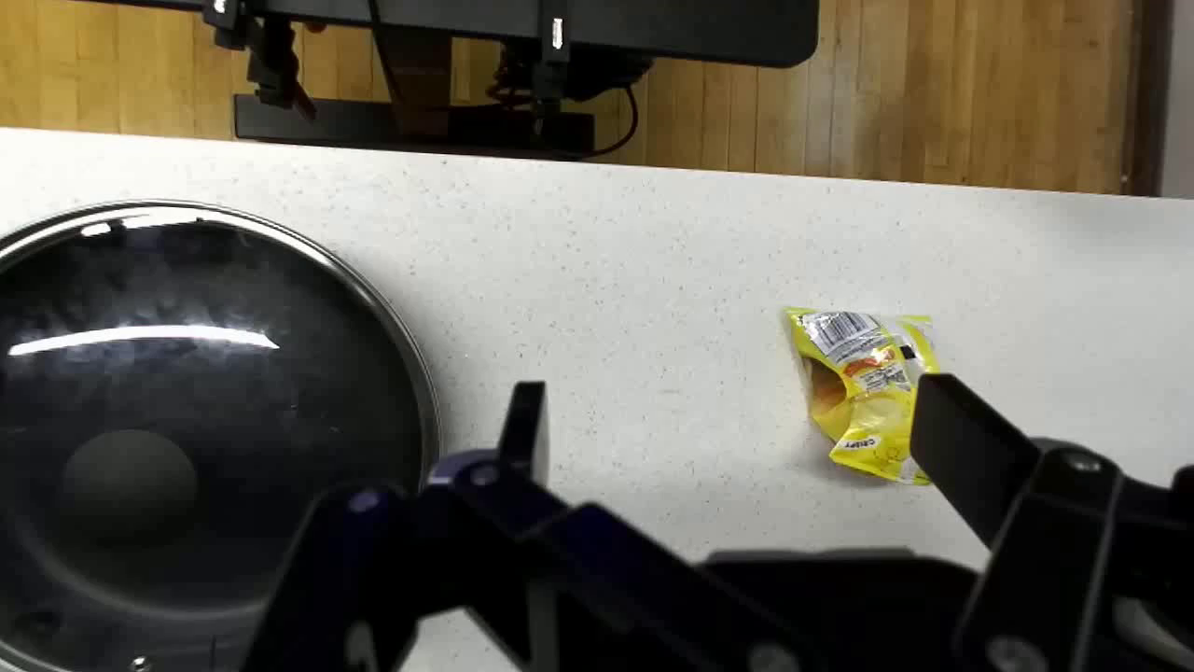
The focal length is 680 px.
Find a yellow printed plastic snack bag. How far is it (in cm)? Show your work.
Pixel: (868, 356)
Endpoints: (854, 467), (864, 314)
Size in the image = √((864 - 854)² + (467 - 314)²) = 153 px
Real size ≈ 11.0 cm
Distance = focal length × real size / size in the image = 680 × 11.0 / 153 = 48.9 cm
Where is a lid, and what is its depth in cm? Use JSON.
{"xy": [217, 388], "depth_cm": 42.5}
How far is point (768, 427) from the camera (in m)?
0.516
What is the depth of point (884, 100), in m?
1.514
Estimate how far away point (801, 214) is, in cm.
51.1
